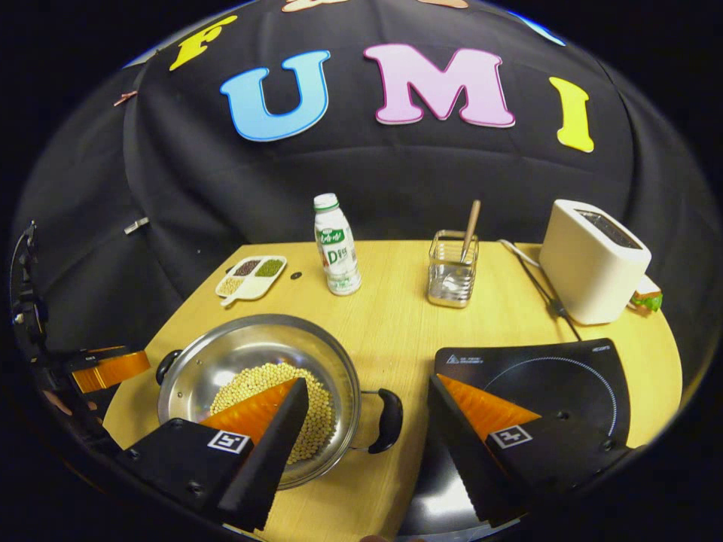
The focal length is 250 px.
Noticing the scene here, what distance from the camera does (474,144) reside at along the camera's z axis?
50.9 centimetres

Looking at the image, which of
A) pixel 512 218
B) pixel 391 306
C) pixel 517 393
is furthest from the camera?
pixel 512 218

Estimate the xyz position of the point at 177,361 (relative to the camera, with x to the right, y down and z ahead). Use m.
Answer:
(-0.262, 0.143, 0.240)

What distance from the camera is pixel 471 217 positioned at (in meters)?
0.397

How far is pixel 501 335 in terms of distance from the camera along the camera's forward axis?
1.048ft

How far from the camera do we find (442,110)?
0.460 meters

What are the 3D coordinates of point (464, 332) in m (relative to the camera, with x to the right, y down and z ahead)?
(0.162, 0.109, 0.343)

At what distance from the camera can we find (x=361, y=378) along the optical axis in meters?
0.302

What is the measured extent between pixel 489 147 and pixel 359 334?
2.052ft

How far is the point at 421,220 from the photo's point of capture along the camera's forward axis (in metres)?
0.687

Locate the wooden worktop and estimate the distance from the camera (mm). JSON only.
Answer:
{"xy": [394, 324], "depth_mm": 382}

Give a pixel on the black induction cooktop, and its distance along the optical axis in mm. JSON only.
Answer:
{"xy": [544, 391], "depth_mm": 169}

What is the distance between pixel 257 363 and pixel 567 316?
1.694 ft

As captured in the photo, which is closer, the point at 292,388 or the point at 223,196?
the point at 292,388

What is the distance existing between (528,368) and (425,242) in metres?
0.434

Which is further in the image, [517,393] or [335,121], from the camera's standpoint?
[335,121]

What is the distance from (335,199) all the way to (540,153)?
626mm

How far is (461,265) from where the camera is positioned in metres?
0.347

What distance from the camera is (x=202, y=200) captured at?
655 millimetres
